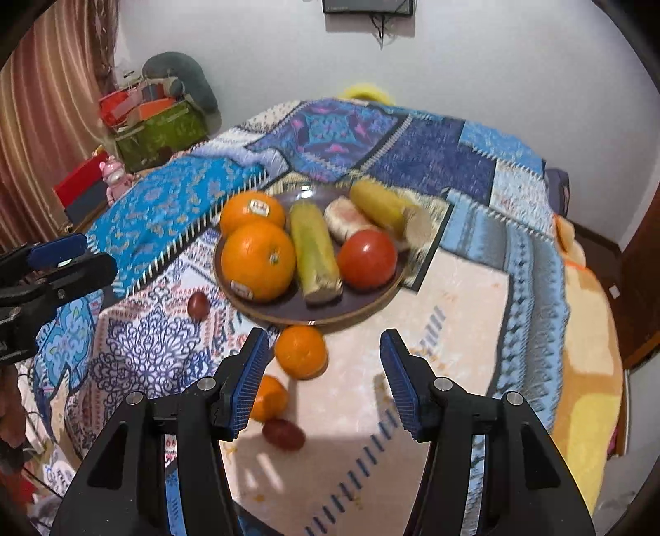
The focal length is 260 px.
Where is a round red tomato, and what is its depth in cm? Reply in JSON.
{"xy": [367, 257], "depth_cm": 19.1}
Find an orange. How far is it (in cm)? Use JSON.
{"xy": [258, 261], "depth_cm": 18.3}
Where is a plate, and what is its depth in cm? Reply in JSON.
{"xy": [289, 309], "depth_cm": 20.5}
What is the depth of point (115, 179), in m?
0.63
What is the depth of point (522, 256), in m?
0.23
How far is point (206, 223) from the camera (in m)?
0.29
